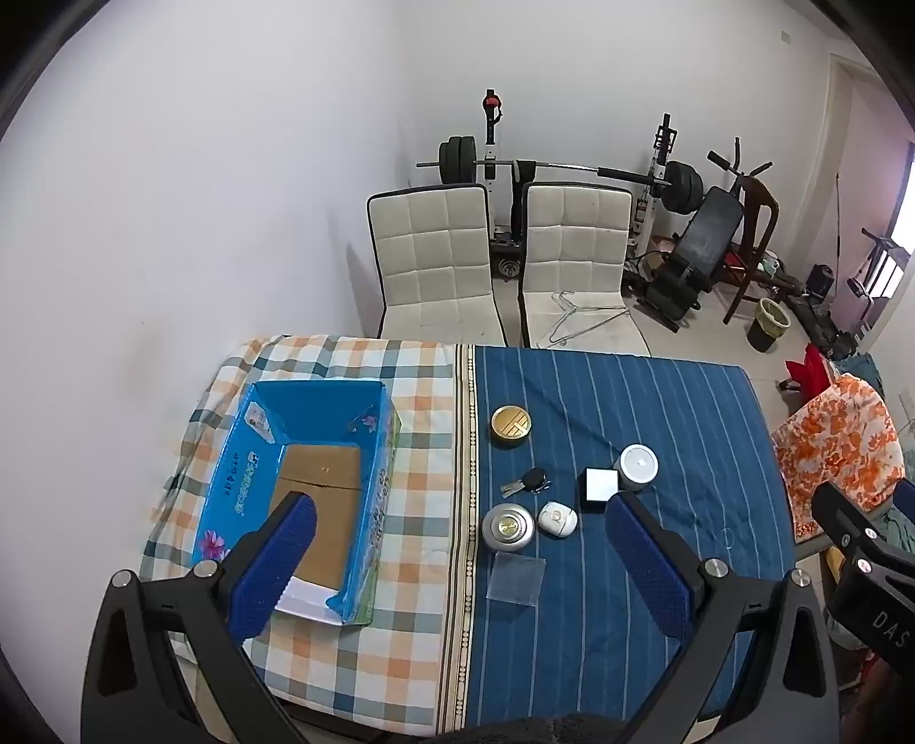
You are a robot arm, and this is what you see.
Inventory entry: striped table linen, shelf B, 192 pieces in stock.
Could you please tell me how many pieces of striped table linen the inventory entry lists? The inventory entry lists 192 pieces of striped table linen.
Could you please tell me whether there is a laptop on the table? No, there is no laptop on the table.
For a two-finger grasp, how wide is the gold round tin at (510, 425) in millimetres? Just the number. 66
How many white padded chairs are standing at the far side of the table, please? There are two white padded chairs at the far side of the table.
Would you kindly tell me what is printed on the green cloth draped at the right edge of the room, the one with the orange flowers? The cloth with the orange flowers is actually white rather than green.
